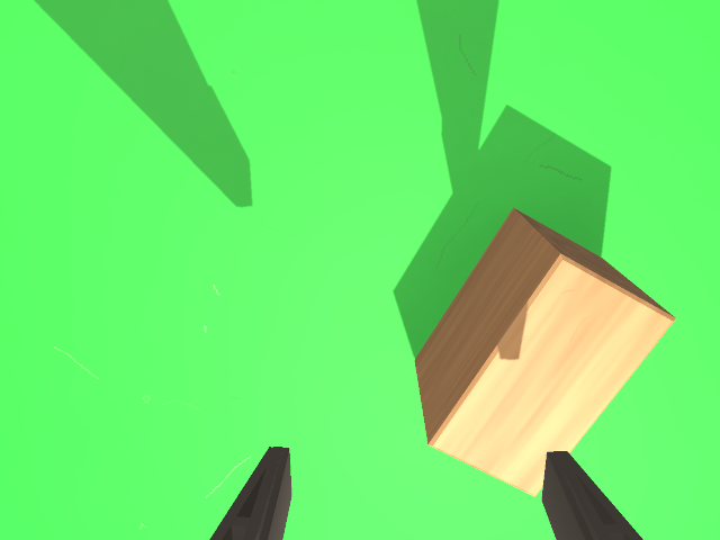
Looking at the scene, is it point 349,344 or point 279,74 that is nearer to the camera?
point 279,74

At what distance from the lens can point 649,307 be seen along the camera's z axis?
183mm

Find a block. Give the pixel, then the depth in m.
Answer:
[531, 352], 0.188 m

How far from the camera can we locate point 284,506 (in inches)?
5.81

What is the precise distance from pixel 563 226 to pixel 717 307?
7.7 centimetres

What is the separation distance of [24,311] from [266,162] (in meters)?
0.12

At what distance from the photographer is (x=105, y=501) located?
11.29 inches

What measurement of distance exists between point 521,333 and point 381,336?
8.2 centimetres

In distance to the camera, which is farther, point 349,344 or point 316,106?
point 349,344

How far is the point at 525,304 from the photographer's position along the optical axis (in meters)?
0.18

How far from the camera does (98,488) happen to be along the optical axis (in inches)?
11.20

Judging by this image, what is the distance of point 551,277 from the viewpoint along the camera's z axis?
180 millimetres

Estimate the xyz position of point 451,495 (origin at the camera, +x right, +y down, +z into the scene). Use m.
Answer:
(0.044, 0.107, 0.283)

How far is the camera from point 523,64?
0.22 metres

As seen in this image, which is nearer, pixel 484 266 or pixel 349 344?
pixel 484 266

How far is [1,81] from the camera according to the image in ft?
0.74

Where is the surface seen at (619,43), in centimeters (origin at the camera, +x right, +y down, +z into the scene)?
(9.5, -8.3, 21.7)

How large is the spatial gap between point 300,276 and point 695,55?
17.1 centimetres
